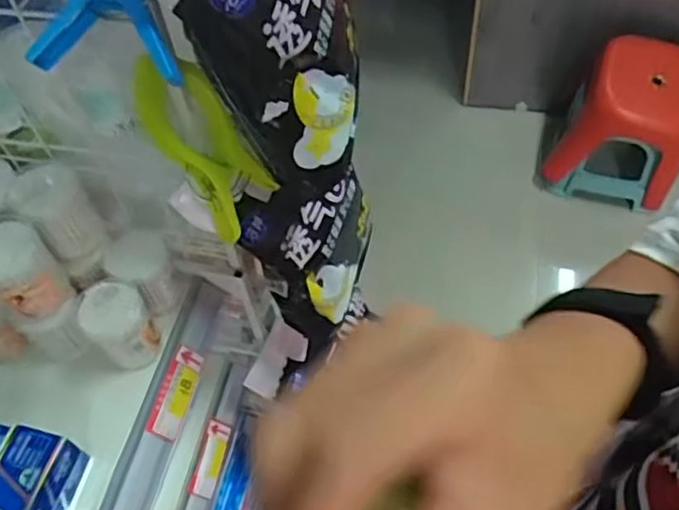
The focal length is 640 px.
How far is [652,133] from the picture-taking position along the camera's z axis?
1740 mm

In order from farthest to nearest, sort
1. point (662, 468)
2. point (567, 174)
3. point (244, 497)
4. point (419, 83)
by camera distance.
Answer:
point (419, 83)
point (567, 174)
point (244, 497)
point (662, 468)

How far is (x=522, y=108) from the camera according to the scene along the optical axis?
2.153 m

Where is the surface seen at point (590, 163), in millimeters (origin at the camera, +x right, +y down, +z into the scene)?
(710, -258, 1815)

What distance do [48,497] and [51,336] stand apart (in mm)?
149

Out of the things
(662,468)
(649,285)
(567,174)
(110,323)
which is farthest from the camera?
(567,174)

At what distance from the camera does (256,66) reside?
421mm

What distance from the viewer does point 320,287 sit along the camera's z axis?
617 millimetres

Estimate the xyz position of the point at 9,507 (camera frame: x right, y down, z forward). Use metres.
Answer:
(-0.247, 0.189, 0.480)

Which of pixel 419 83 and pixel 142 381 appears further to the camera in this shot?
pixel 419 83

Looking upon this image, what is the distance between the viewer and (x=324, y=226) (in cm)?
61.6

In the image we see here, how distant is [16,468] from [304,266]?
11.25 inches

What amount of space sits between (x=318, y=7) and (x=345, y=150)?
0.105 metres

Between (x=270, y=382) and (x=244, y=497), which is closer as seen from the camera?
(x=270, y=382)

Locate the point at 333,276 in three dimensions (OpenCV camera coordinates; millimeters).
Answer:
(-6, 21, 630)

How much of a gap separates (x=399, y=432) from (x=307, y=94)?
1.065ft

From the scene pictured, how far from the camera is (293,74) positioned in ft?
1.446

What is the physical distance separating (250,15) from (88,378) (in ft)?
1.282

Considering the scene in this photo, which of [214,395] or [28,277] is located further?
[214,395]

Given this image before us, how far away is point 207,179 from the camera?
1.640 ft

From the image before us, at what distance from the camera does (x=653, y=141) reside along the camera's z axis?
1746 millimetres

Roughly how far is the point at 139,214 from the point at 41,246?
0.372 ft

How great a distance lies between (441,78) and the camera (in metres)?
2.226
